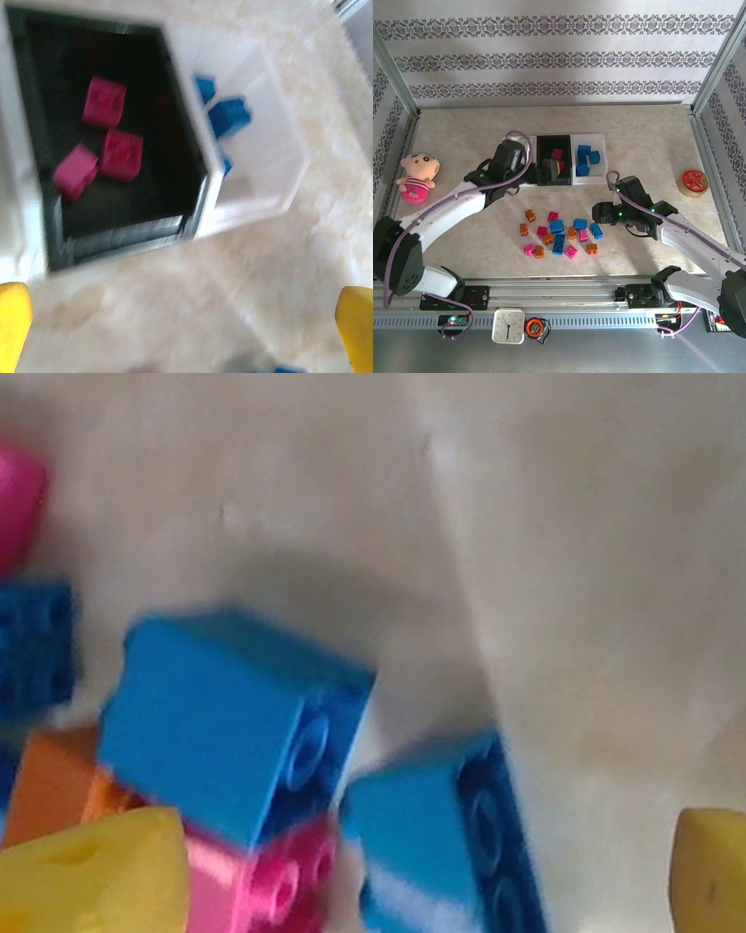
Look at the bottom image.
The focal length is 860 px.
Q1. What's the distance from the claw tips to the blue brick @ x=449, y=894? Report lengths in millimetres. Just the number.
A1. 55

